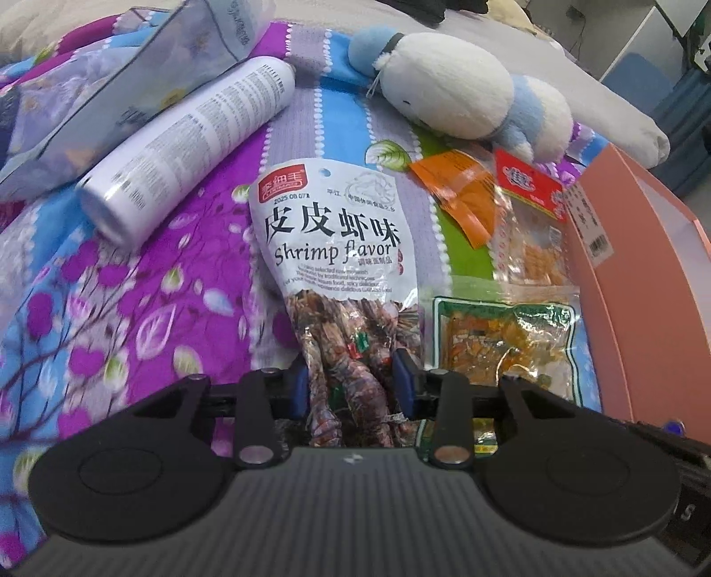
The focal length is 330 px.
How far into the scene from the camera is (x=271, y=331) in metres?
0.175

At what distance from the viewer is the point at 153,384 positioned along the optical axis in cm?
13.5

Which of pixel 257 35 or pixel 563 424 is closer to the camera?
pixel 563 424

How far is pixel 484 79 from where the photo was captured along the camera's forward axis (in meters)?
0.248

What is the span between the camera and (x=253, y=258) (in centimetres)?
19.7

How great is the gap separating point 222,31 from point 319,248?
0.171m

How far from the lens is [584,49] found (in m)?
1.277

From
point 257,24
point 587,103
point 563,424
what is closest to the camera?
point 563,424

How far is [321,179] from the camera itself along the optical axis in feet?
0.613

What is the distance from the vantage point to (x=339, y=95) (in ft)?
1.003

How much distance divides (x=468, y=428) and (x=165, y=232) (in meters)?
0.200

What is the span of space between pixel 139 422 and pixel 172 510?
0.030 m

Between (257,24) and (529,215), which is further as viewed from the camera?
(529,215)

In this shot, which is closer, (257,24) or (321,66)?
(257,24)

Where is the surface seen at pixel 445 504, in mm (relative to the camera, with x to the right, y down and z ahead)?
(16, 40, 47)

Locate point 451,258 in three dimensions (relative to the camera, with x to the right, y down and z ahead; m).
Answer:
(0.074, -0.015, 0.246)

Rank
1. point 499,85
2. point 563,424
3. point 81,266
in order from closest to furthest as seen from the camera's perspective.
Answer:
point 563,424 < point 81,266 < point 499,85

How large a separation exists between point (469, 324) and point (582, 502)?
168 mm

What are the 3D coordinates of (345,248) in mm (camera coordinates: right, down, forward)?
(-4, -16, 171)

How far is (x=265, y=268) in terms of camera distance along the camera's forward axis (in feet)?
0.643

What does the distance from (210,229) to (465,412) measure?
0.595 feet

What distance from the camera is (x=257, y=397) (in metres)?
0.083

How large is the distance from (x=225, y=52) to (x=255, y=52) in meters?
0.076
